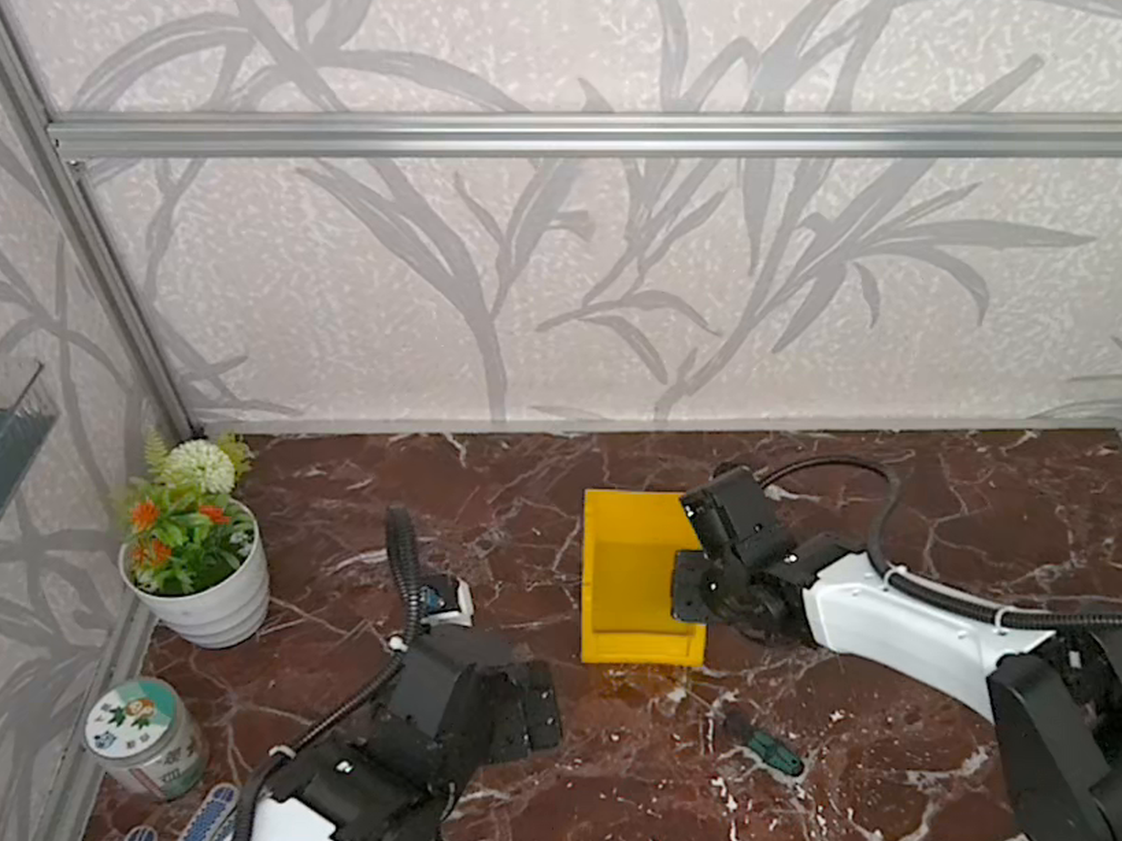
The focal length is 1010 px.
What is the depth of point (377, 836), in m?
0.568
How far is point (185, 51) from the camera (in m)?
0.915
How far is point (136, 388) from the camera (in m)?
1.163
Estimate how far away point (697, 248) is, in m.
1.090
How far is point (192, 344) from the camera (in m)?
1.173
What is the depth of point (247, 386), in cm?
123.0
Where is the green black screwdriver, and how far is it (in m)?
(778, 749), 0.943 m
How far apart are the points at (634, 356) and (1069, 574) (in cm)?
54.8
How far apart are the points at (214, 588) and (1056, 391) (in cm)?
99.5
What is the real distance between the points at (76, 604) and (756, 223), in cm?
81.6
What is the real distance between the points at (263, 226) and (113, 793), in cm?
58.3
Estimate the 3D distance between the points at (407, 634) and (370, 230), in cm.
42.7
